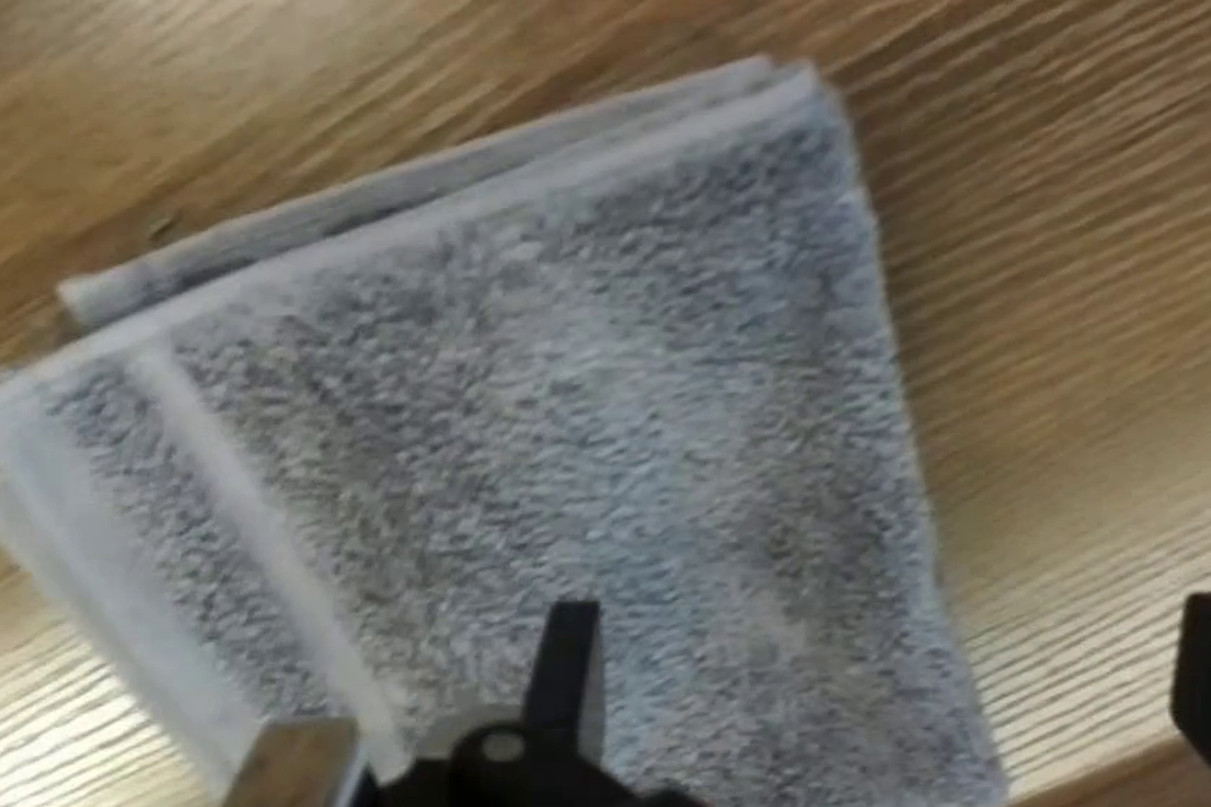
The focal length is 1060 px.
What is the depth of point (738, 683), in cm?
22.5
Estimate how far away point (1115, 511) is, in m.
0.23
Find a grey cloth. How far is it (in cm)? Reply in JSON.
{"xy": [526, 399], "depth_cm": 18.8}
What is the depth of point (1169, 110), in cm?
19.0
